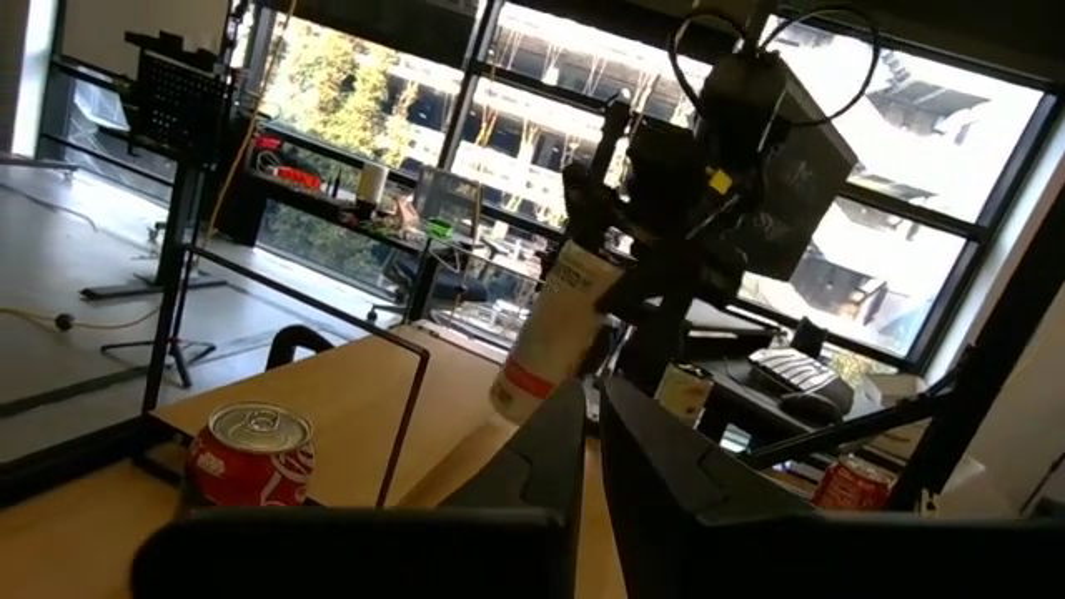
Suppose a toss meant for the tall can near [563, 323] hit the red can near [856, 483] instead. Did it go wide to the right or left of the target, as seen by the camera?
(a) right
(b) left
a
Seen from the camera, does reaching the tall can near [563, 323] from its right put the hand between the red can near [856, 483] and the tall can near [563, 323]?
(a) no
(b) yes
b
